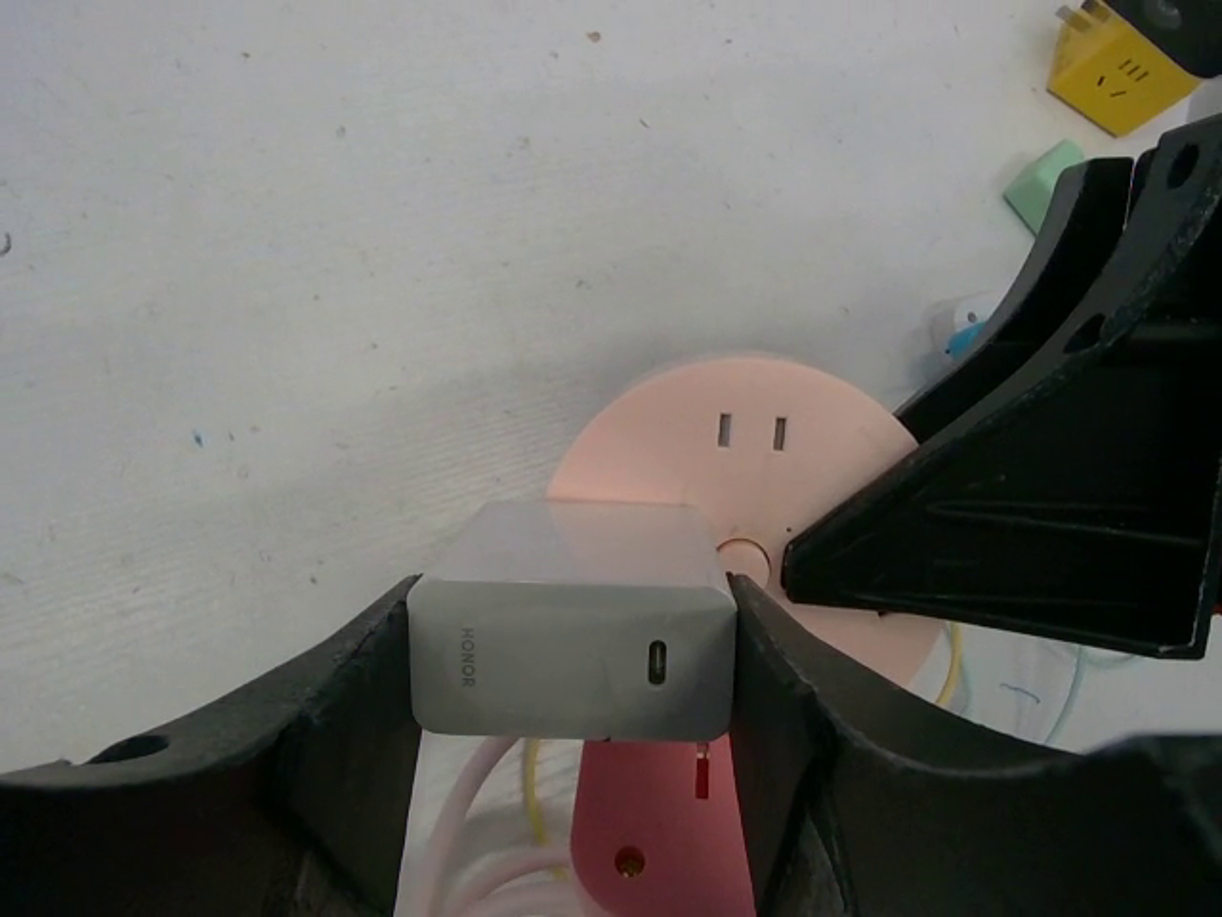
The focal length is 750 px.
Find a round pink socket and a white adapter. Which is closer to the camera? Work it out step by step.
Round pink socket: at (753, 440), depth ≈ 17.4 cm
White adapter: at (566, 619), depth ≈ 12.1 cm
Compare the depths: 12.1 < 17.4
Closer: white adapter
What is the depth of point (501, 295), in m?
0.30
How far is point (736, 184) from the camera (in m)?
0.35
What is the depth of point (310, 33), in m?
0.30
